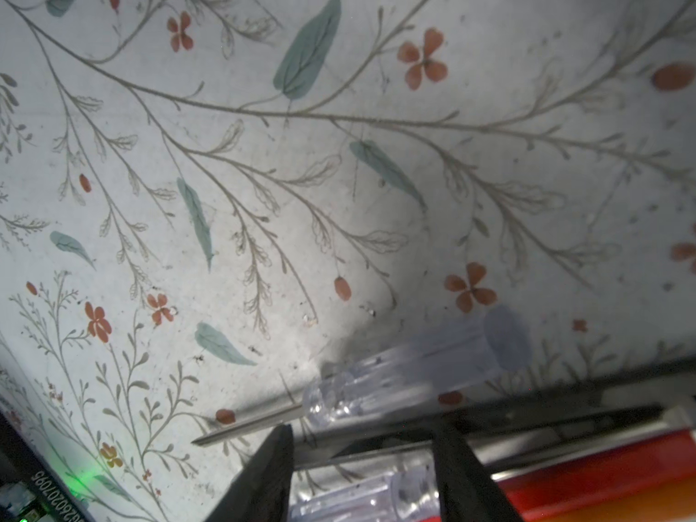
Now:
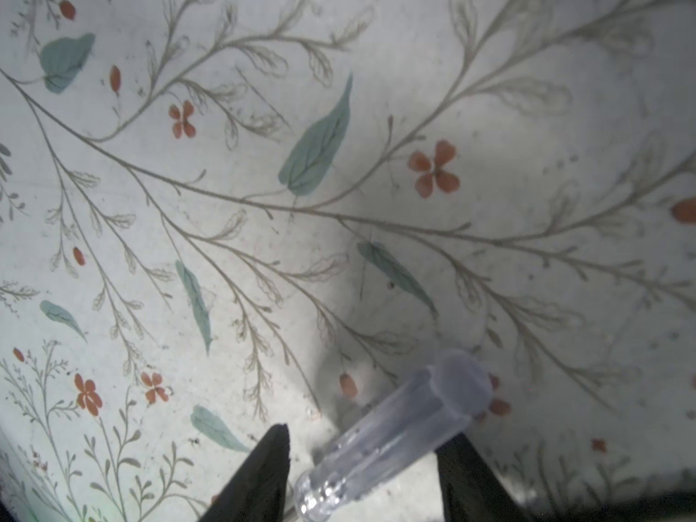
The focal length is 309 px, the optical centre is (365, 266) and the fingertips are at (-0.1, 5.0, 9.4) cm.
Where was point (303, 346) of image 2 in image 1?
[300, 253]
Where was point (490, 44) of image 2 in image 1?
out of view
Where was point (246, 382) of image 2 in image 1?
[246, 294]
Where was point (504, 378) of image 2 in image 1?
[490, 266]
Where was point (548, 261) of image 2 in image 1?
[532, 143]
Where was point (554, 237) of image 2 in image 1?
[538, 118]
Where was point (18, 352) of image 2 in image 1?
[31, 285]
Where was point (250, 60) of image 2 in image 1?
out of view
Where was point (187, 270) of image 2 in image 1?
[188, 187]
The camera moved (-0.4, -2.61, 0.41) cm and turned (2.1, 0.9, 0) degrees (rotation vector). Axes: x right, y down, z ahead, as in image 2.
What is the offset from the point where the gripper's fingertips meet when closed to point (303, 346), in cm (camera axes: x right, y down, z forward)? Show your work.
Match in image 1: (300, 253)
Lens distortion: small
Without the rotation = (300, 253) rotated by (-2.1, -0.9, 0) degrees = (295, 264)
Disparity in y = 264 - 346 = -82 px
Pixels from centre = 264 - 266 = -2 px
Depth = (focal length * move down - pixels from centre * move ahead) / disparity = (309 * (-2.61) - (-2) * 0.41) / (-82) = (-806.49 - (-0.82)) / (-82) = -805.67 / (-82) = 9.8 cm
Right of the camera = (x - centre x) * depth / focal length = (303 - 365) * 9.8 / 309 = -2.0 cm
Down from the camera = (y - centre y) * depth / focal length = (346 - 266) * 9.8 / 309 = 2.5 cm
From the fingertips = (right, down, depth) - fingertips = (-2.0, 2.5, 9.8) - (-0.1, 5.0, 9.4) = (-1.9, -2.5, 0.4) cm
Between the fingers? no
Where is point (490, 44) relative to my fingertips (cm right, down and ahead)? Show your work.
Match in image 1: out of view, so can't triangulate
Depth by eye ~ 7.5 cm
Right of the camera ~ 3.0 cm
Down from the camera ~ -5.1 cm
From the fingertips = (right, down, depth) - fingertips = (3.0, -5.1, 7.5) - (-0.1, 5.0, 9.4) = (3.1, -10.1, -1.9) cm
Between the fingers? no
